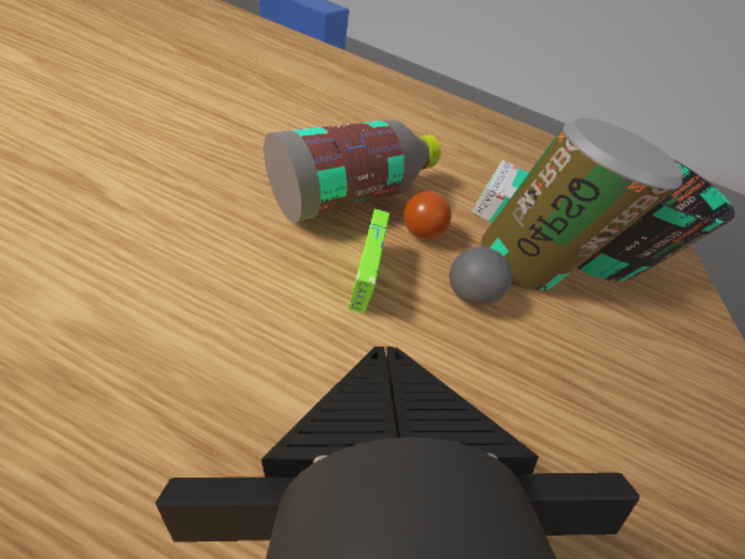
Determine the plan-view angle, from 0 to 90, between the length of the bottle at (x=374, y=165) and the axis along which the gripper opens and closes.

roughly 35 degrees

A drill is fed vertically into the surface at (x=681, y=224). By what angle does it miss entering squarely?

roughly 90 degrees

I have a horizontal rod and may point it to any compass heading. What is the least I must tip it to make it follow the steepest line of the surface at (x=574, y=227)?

roughly 90 degrees

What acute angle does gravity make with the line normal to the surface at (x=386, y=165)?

roughly 60 degrees

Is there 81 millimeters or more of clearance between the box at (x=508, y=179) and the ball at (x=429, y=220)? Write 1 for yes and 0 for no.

0

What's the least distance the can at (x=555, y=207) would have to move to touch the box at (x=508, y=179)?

roughly 6 millimeters

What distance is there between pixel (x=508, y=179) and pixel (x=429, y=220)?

roughly 124 millimeters

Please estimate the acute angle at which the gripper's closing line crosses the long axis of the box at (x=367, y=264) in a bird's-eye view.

roughly 80 degrees

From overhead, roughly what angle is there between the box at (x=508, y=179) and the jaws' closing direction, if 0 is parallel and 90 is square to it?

roughly 59 degrees

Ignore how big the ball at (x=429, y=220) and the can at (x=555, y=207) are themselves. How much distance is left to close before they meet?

roughly 37 millimeters

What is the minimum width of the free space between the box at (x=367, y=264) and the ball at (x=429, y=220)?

roughly 25 millimeters

